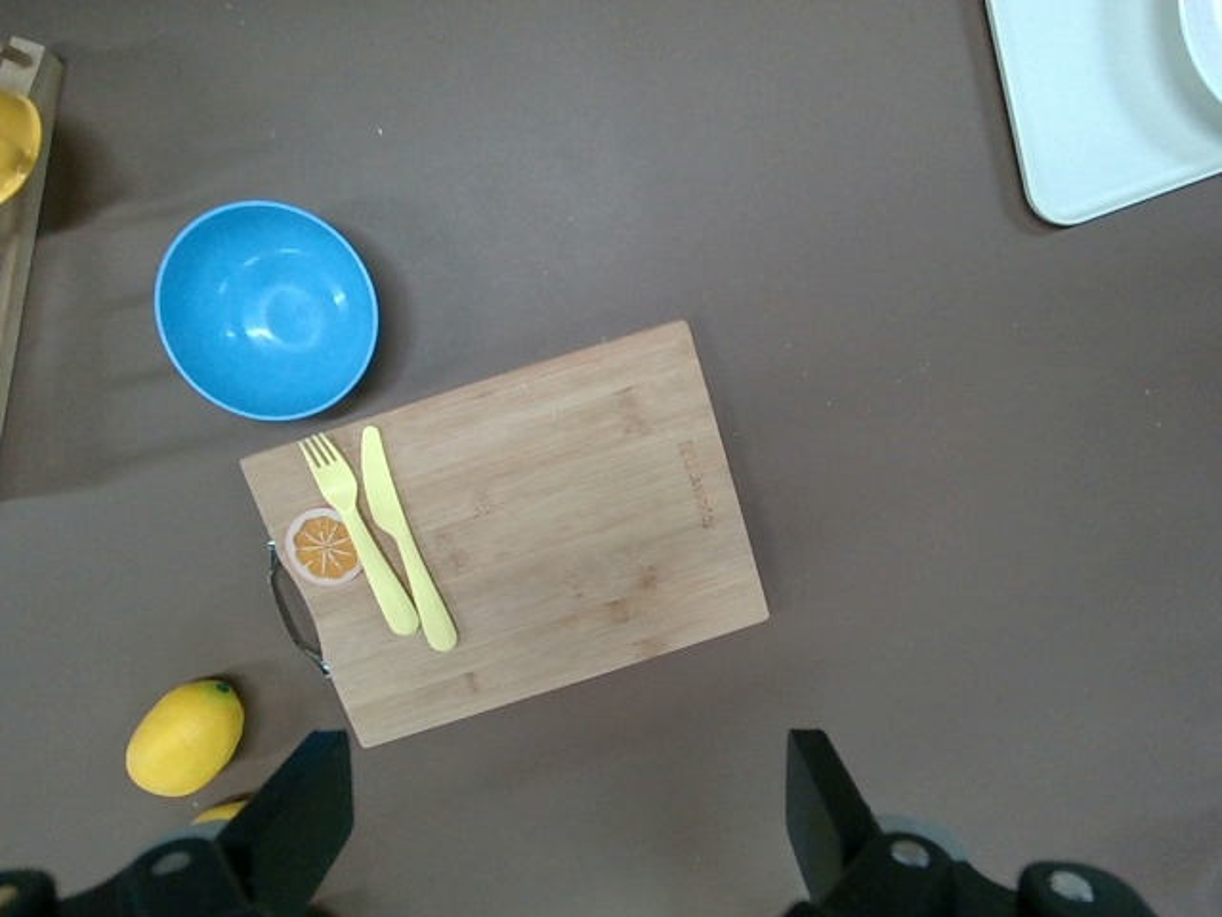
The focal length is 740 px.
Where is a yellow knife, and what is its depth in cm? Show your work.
Position in the image: (388, 514)
Opposite edges: (363, 441), (444, 651)
Span in pixels = √((444 − 363)² + (651 − 441)²) = 225 px
Physical span ≈ 16.5 cm
Depth = focal length × physical span ÷ span in pixels = 740 × 16.5 ÷ 225 = 54.3 cm
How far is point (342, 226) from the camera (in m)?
0.501
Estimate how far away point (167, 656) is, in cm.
54.7
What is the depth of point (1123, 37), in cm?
51.9
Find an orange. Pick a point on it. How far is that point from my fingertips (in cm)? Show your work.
Where the fingertips would meet: pixel (570, 746), depth ≈ 16.4 cm
Orange: pixel (319, 549), depth ≈ 52.6 cm
Ahead = object depth − fingertip depth = 52.6 − 16.4 = 36.2 cm
Right of the fingertips ≈ -20.1 cm
Down from the fingertips ≈ -0.3 cm
Total distance = √(ahead² + right² + down²) = √(36.2² + (-20.1)² + (-0.3)²) = 41.4 cm
